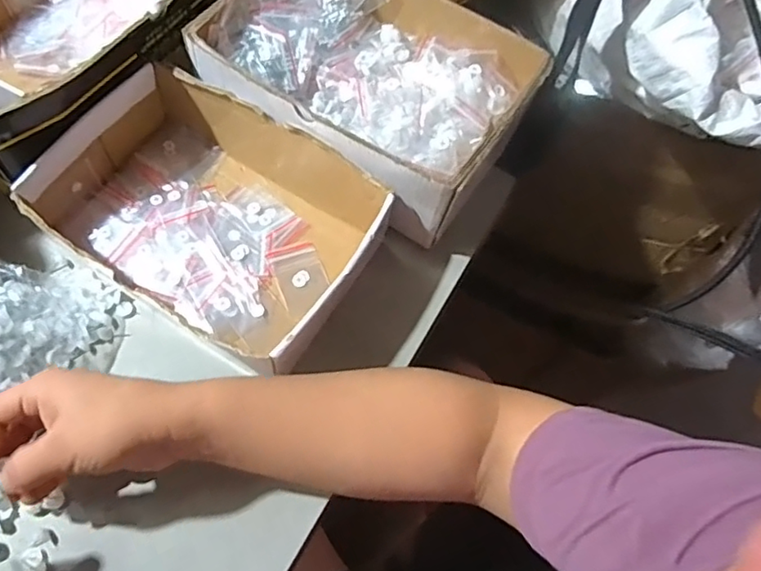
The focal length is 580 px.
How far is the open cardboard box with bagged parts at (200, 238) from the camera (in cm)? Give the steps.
Edges: (79, 120), (343, 297)
Actual size ≈ 25.4 cm
Apparent size = √((343 - 79)² + (297 - 120)²) = 318 px
Distance from the camera = focal length · actual size / apparent size = 580 · 25.4 / 318 = 46.3 cm
